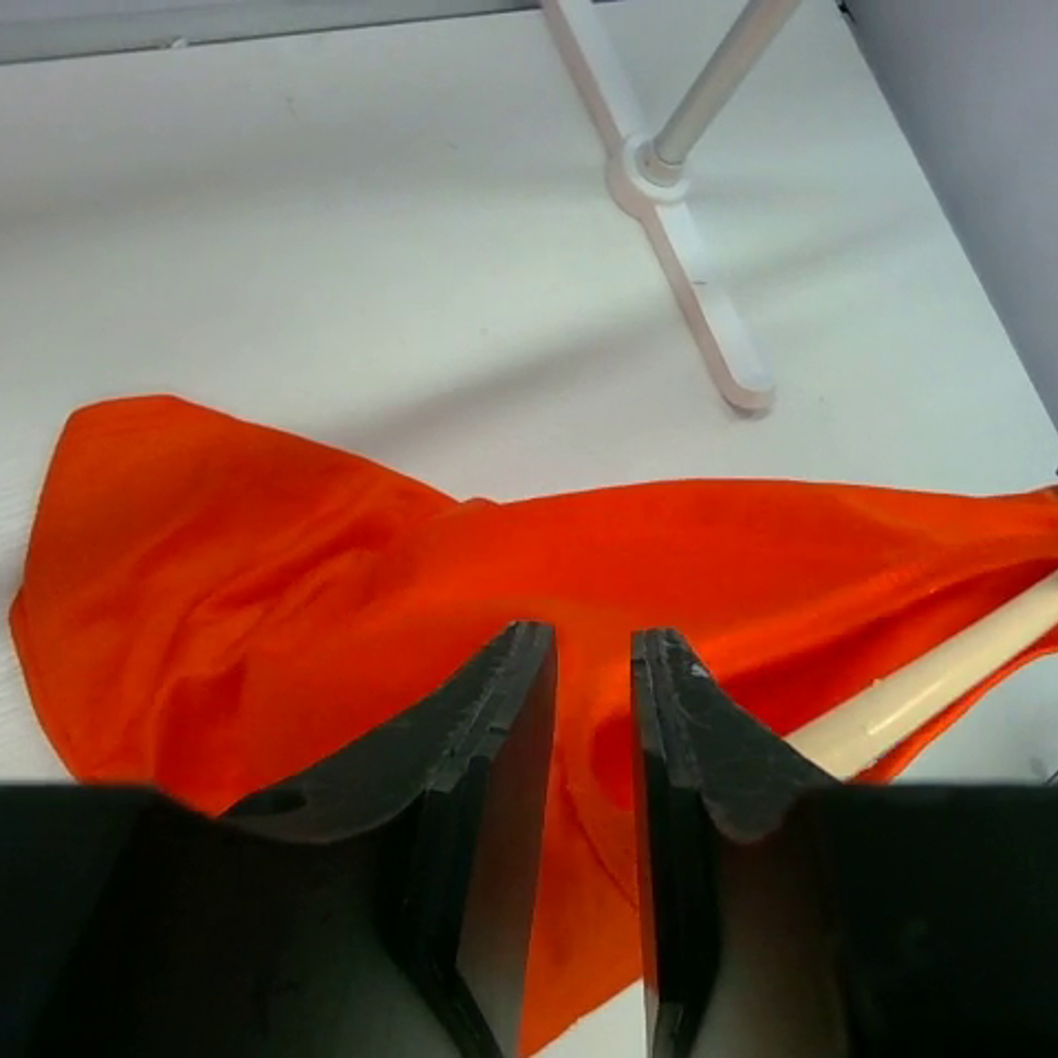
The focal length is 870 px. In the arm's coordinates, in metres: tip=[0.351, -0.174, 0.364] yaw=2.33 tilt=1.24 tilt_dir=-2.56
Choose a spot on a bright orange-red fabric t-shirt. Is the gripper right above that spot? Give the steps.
Bright orange-red fabric t-shirt: pixel (245, 594)
Where the gripper would land: (299, 757)
Error right in the image ≈ -0.038 m
Error up in the image ≈ 0.075 m
Image right, in the arm's axes = (cos(yaw), sin(yaw)) = (cos(2.33), sin(2.33)) = (-0.688, 0.725)
Image up, in the arm's axes = (-sin(yaw), cos(yaw)) = (-0.725, -0.688)
Move = error right × image right + error up × image up = -0.038 × (-0.688, 0.725) + 0.075 × (-0.725, -0.688) = (-0.028, -0.079) m
New position = tip + move = (0.351, -0.174) + (-0.028, -0.079) = (0.323, -0.253) m
Length of the move = √((-0.028)² + (-0.079)²) = 0.084 m
Lined up (within 0.02 m)? 0.084 ≥ 0.02, so no
